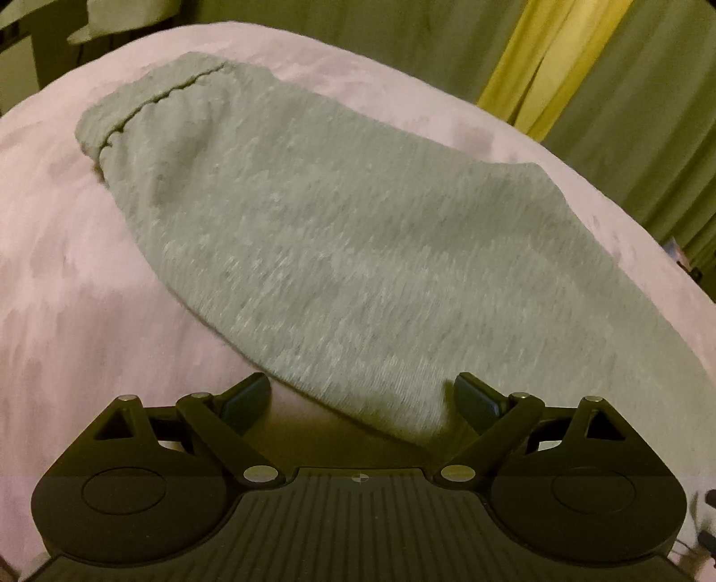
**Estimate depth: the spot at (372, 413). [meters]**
0.15 metres.

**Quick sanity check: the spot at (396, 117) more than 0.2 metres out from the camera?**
Yes.

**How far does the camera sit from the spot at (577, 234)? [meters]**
0.23 metres.

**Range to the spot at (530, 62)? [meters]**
0.77 metres.

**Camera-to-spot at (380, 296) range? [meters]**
0.17 metres.

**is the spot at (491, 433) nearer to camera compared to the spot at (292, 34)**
Yes.

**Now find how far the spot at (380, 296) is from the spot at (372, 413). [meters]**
0.06 metres.

